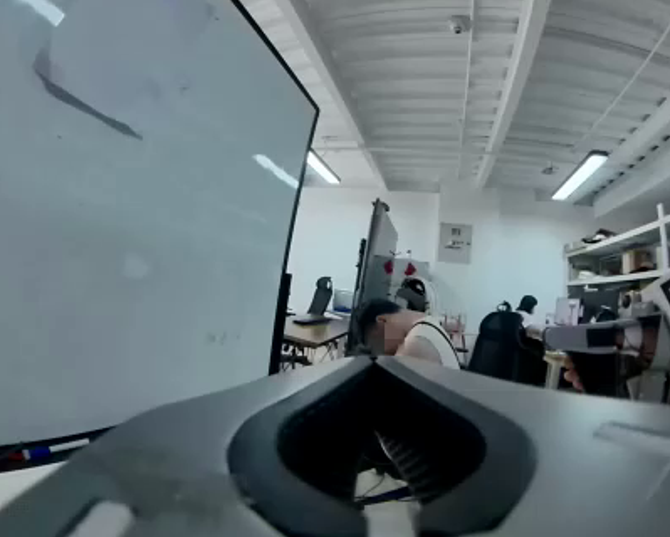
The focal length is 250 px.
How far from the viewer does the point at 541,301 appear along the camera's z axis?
277.2 centimetres

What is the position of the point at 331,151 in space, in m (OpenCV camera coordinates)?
(-0.065, -1.541, 3.129)

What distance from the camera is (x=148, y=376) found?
42.1cm

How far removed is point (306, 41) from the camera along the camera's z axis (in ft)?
4.419

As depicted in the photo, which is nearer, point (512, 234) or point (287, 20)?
point (287, 20)

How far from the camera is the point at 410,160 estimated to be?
2992 millimetres

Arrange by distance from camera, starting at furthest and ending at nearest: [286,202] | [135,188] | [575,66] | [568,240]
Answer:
[568,240] > [575,66] > [286,202] > [135,188]

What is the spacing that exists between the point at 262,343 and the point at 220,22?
2.608ft

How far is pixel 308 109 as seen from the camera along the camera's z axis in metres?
0.700

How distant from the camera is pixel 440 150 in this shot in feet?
8.418

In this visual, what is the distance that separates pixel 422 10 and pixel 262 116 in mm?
1550

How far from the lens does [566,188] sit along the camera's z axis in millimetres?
2098

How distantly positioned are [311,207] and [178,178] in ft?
11.568

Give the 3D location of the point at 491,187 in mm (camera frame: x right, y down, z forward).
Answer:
(2265, -1132, 3135)

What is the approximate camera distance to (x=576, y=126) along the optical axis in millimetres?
1657

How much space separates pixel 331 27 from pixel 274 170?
5.254 ft

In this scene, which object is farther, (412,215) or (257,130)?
(412,215)

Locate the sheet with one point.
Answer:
[121, 46]
